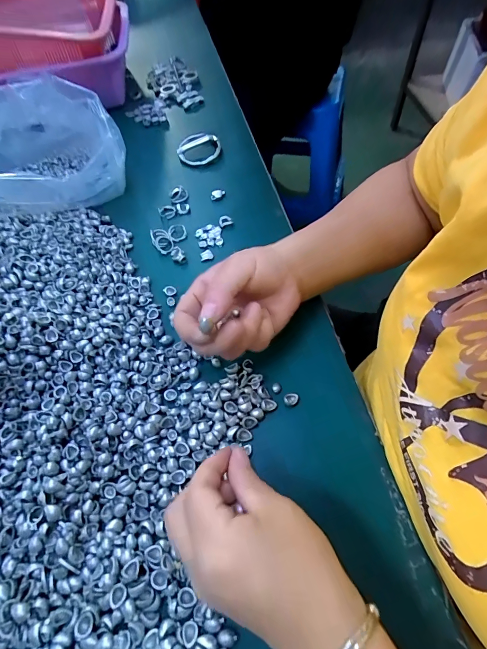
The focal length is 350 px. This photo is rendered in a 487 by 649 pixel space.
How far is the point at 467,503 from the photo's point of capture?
171 millimetres

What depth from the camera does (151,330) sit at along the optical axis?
0.339 meters

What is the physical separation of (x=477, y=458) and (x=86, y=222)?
0.428m

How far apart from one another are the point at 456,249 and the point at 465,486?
12.6cm

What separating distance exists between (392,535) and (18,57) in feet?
2.355

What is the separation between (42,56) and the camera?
1.645 feet

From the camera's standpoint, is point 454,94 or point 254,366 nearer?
point 254,366

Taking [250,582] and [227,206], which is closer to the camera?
[250,582]

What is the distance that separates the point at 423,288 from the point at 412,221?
13.5 cm

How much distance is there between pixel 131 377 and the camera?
0.311m

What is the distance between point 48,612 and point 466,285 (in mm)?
331

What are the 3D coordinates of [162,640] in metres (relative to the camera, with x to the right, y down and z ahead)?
(-0.050, 0.194, 0.213)

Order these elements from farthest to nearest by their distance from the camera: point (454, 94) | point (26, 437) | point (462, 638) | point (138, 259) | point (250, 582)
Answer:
point (454, 94) > point (138, 259) > point (26, 437) > point (462, 638) > point (250, 582)

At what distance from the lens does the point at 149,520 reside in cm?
25.1

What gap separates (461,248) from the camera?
19.4 cm

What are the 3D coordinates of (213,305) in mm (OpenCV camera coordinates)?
(-21, -13, 238)

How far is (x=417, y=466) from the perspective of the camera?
20.2 centimetres

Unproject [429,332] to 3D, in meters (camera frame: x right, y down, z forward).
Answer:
(0.116, 0.005, 0.216)

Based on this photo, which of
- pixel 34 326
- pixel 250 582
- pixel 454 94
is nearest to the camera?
pixel 250 582

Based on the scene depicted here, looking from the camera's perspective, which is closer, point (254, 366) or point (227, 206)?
point (254, 366)

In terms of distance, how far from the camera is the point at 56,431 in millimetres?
275

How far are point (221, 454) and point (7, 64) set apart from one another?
63.6cm

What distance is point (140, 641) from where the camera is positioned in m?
0.213
